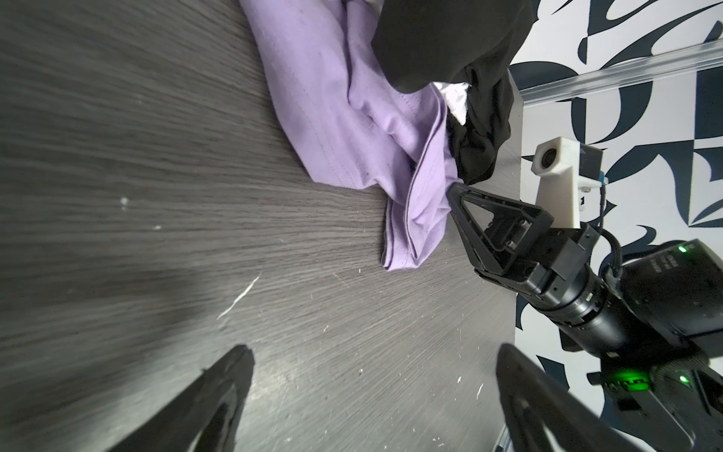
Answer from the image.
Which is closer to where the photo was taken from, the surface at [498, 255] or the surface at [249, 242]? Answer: the surface at [249, 242]
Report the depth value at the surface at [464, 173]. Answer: 0.251 metres
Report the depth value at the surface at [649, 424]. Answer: 0.208 metres
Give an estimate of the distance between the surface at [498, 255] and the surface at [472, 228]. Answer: 0.030 metres
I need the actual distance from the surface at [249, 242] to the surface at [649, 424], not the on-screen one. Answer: 0.336 metres
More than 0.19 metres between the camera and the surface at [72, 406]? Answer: no
